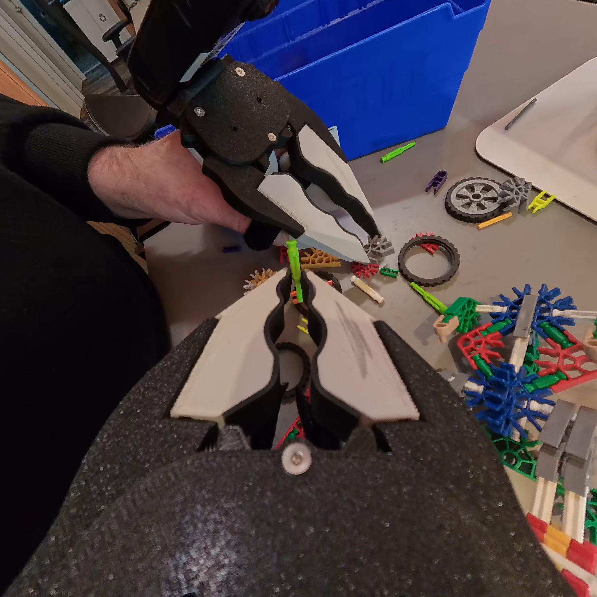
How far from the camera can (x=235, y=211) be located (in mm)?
181

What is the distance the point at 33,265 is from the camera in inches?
6.36

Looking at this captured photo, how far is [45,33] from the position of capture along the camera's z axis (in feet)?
11.465

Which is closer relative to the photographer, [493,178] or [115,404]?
[115,404]

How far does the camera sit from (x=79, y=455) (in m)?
0.161

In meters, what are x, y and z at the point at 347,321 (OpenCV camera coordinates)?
(0.019, 0.009, 0.095)

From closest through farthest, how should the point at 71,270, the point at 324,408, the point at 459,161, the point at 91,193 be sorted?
1. the point at 324,408
2. the point at 71,270
3. the point at 91,193
4. the point at 459,161

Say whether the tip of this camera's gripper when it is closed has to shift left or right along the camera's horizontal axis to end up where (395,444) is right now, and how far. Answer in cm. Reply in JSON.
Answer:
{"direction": "right", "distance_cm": 2.2}

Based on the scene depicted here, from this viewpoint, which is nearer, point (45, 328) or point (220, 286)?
point (45, 328)

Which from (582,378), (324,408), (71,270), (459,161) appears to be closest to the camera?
(324,408)

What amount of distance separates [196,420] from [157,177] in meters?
0.187

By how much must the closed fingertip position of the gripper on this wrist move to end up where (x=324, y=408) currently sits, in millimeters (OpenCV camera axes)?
(7, 47, -79)

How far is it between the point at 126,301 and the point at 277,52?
0.361m

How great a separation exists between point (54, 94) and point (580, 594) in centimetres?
524.2

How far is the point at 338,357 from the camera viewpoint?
3.17 inches

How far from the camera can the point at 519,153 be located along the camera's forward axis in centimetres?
22.2

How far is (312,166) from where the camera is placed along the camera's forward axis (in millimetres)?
178

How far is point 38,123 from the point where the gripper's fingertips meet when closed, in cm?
24.6

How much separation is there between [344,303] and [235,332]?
4.6cm

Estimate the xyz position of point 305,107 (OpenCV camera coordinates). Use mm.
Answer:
(5, -138, 180)

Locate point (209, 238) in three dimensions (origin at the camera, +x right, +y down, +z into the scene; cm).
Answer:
(-10.7, -7.2, 30.1)

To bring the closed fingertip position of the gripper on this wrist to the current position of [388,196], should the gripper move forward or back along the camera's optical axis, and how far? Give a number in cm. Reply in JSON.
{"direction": "forward", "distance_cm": 9.7}

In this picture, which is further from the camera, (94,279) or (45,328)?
(94,279)

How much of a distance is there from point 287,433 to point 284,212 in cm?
15.5

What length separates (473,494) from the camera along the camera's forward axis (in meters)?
0.050

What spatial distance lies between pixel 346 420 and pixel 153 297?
270 mm

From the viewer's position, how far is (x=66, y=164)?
0.197 metres
